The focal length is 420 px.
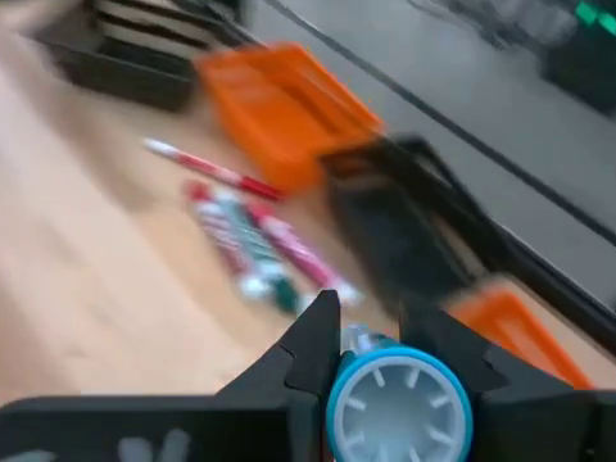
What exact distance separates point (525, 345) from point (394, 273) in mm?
112

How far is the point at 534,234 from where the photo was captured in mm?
1626

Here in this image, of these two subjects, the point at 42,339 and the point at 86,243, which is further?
the point at 86,243

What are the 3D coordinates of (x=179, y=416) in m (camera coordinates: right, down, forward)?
(-0.011, 0.016, 0.036)

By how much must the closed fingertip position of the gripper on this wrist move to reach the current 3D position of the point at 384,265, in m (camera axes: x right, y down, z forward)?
(0.049, 0.010, 0.244)

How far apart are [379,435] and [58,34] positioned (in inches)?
19.31

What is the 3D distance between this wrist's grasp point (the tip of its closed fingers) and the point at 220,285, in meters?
0.23

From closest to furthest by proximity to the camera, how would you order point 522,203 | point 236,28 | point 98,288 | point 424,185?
point 98,288
point 424,185
point 236,28
point 522,203

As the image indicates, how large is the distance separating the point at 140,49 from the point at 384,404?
513 millimetres

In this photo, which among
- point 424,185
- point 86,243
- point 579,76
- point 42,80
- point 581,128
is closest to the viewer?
point 86,243

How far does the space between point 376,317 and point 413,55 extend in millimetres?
2333

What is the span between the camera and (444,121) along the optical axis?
6.570 ft

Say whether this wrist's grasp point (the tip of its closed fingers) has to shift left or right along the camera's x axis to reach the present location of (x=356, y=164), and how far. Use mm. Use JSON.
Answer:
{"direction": "right", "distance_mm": 28}

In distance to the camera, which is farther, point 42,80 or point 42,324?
point 42,80

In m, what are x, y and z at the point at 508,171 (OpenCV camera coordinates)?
(0.914, -0.271, 1.845)

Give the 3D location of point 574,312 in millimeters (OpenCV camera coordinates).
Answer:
(227, 70, 342)

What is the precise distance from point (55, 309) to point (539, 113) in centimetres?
247.0

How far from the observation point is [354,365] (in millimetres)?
61

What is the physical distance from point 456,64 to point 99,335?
2.51m

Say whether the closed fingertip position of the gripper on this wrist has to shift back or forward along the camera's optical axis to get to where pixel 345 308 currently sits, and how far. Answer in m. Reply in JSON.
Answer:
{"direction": "forward", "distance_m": 0.215}

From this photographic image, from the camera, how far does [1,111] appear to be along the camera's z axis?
396 millimetres

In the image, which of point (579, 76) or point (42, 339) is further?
point (579, 76)

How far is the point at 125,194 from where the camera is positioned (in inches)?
14.14

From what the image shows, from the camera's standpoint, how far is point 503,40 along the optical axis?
2.60m

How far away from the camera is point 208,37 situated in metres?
0.46

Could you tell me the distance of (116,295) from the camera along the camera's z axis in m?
0.30

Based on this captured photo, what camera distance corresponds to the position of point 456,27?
2632mm
